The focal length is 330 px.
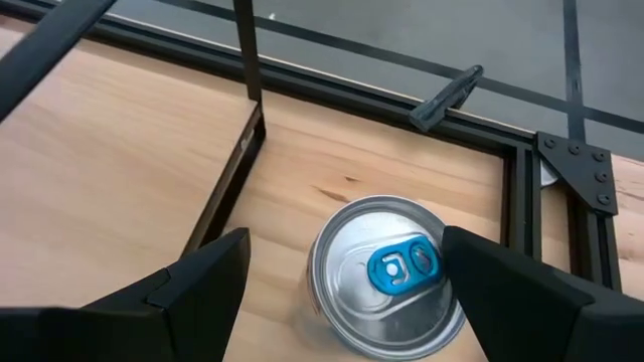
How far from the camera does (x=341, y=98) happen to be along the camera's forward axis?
0.29 meters

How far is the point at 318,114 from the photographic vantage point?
0.29 metres

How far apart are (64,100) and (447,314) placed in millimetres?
273

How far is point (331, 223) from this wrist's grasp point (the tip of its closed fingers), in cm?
0.9

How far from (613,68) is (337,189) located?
2.17m

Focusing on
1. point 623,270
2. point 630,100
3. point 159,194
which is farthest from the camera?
point 630,100

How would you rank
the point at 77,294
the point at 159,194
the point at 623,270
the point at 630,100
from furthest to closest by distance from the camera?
the point at 630,100
the point at 623,270
the point at 159,194
the point at 77,294

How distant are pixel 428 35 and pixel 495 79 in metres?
0.40

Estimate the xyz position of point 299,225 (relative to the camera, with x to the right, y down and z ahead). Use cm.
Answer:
(-1.6, 3.3, 24.8)

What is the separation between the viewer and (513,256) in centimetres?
8.0

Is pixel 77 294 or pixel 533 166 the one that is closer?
pixel 77 294

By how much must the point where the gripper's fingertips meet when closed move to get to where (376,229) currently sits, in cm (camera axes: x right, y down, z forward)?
(0.9, -0.2, 0.5)

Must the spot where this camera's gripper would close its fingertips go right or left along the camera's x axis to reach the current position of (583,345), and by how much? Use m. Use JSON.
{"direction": "right", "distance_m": 0.036}

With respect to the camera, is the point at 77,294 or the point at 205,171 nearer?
the point at 77,294

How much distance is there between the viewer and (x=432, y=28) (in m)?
1.70

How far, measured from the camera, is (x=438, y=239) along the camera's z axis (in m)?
0.11

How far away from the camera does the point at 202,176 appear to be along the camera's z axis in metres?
0.21

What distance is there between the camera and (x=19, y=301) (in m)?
0.17

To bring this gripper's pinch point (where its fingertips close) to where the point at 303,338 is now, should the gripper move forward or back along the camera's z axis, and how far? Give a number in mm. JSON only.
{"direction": "forward", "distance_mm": 106}

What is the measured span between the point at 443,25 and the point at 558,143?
1.71 m

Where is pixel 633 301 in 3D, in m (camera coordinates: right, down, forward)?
(0.058, 0.022, 0.060)

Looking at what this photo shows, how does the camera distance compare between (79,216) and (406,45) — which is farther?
(406,45)

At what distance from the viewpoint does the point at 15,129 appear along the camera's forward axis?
214 millimetres

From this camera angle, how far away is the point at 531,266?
0.244 feet

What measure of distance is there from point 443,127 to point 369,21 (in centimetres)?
159.2

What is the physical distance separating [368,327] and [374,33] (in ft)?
5.71

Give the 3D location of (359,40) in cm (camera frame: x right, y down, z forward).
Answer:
(19.3, -69.9, 159.5)
